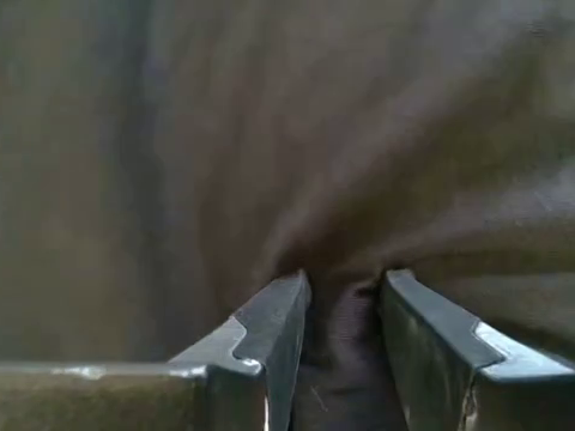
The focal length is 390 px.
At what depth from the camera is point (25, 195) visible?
111 mm

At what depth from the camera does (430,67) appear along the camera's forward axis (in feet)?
0.32

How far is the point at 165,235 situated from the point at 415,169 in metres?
0.07

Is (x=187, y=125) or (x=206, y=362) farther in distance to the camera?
(x=187, y=125)

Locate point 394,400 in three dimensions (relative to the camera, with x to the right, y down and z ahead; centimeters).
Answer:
(2.8, 4.9, 10.1)

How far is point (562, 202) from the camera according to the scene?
0.299 feet

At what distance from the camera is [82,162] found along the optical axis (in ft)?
0.36

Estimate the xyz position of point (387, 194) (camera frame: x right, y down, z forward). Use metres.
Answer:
(0.026, -0.005, 0.100)

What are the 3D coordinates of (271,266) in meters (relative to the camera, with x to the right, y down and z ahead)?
(-0.004, 0.014, 0.104)

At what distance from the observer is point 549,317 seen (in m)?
0.09

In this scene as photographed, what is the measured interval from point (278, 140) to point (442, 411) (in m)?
0.07

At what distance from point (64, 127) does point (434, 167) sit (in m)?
0.10

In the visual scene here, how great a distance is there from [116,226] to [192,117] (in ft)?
0.12

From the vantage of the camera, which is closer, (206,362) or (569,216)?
(206,362)

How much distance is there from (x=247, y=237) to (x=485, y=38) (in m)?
0.08

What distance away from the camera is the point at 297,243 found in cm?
10.2

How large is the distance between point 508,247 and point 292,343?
5.8 centimetres

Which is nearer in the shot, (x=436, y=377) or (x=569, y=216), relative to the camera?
(x=436, y=377)

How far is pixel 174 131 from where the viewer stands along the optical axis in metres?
0.11

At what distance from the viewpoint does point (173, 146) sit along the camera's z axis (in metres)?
0.11

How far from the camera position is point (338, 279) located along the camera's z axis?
104 millimetres
